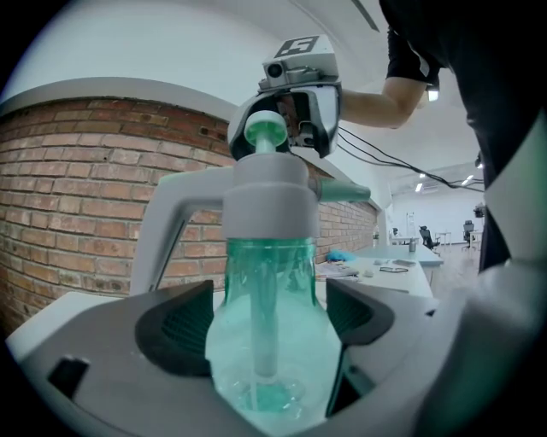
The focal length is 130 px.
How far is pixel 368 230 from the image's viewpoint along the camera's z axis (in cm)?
177.7

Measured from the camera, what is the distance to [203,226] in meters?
0.42

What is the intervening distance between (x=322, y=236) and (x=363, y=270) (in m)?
0.34

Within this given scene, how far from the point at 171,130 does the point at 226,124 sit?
0.780 feet

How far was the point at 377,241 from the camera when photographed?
1598mm

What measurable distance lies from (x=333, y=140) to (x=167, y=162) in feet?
1.65

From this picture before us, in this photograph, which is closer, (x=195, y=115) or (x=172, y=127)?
(x=172, y=127)

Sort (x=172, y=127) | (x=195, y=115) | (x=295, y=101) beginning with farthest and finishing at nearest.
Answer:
(x=195, y=115) → (x=172, y=127) → (x=295, y=101)

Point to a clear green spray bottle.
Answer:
(266,273)

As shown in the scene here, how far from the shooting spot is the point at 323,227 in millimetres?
882

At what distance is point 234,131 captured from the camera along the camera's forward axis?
0.358ft

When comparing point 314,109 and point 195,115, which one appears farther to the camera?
point 195,115

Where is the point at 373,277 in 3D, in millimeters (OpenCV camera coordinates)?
(462, 270, 466)

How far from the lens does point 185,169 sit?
38.9 centimetres

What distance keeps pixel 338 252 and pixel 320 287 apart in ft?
1.62

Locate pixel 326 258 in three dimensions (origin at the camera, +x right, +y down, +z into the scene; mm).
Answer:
(403, 289, 872)

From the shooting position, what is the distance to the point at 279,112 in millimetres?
138

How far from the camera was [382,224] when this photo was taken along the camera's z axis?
2.27 meters
